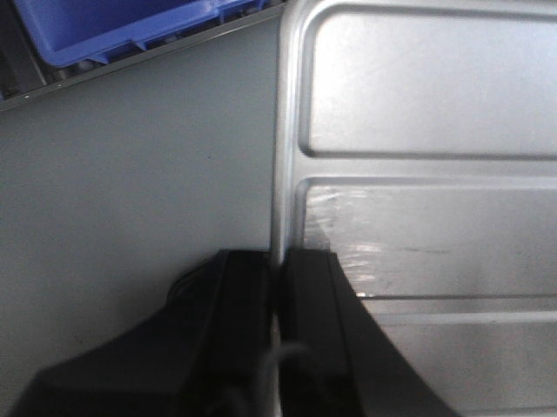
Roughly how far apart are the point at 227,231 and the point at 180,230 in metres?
0.10

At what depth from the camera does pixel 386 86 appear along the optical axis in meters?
0.11

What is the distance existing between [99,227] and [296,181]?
91.8cm

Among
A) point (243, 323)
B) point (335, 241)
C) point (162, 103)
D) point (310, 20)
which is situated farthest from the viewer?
point (162, 103)

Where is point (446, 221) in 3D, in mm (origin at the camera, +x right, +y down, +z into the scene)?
(55, 10, 135)

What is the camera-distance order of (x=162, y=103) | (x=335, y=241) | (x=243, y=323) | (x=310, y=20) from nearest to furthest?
1. (x=243, y=323)
2. (x=310, y=20)
3. (x=335, y=241)
4. (x=162, y=103)

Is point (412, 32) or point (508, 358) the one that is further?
point (508, 358)

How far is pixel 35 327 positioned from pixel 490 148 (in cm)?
112.1

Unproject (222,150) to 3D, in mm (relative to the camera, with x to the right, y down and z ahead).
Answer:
(-99, -83, 917)

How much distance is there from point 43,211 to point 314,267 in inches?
38.98

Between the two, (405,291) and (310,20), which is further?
(405,291)

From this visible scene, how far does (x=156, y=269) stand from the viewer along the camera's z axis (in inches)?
37.73

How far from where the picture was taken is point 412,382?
0.06 metres

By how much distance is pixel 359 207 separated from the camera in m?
0.13

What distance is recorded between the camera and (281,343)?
8.7 cm

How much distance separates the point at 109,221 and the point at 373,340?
945mm

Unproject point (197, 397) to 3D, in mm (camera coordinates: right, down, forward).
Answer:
(-10, 31, 64)

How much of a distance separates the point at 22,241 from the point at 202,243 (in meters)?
0.41

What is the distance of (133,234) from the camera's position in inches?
37.25

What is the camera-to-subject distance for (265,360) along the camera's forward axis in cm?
7.5

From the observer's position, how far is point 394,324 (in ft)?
0.46

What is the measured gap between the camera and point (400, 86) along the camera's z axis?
0.368 feet
